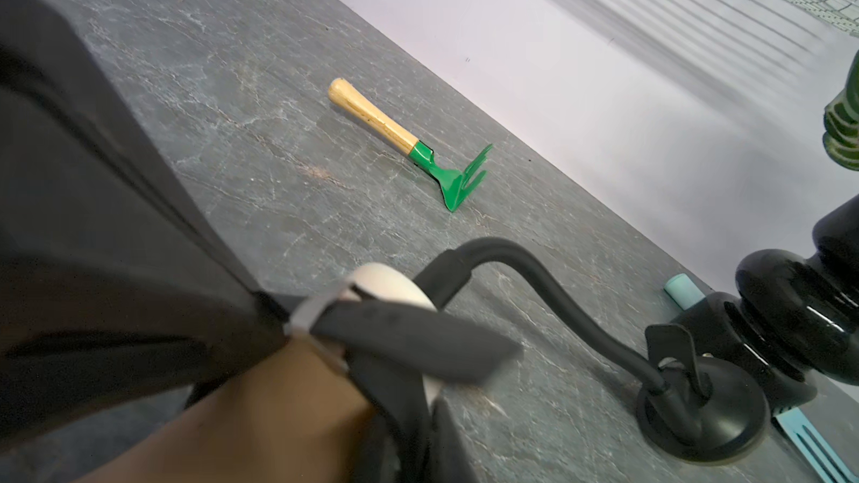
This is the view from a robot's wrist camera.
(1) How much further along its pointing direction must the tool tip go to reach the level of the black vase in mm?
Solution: 141 mm.
